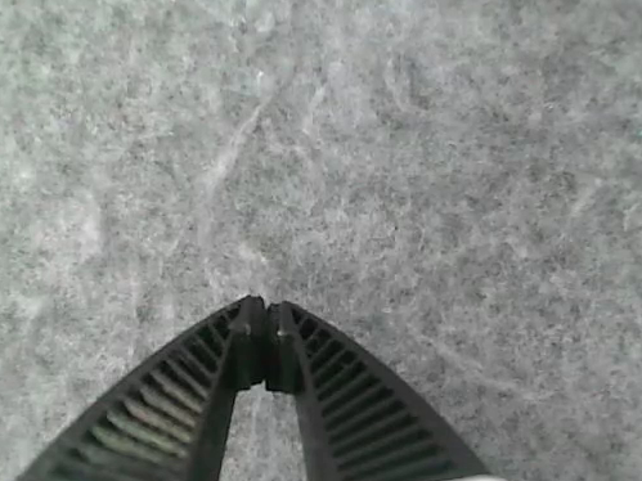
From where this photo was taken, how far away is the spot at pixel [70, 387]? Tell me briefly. Roughly 13.6 cm from the viewpoint.
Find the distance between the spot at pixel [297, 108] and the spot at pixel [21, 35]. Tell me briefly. Approximately 7.2 cm.
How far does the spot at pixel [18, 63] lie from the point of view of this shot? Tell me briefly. Roughly 14.2 cm.
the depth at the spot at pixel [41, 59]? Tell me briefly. Somewhere near 14.2 cm.
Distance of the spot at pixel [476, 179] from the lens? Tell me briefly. 13.9 cm from the camera.
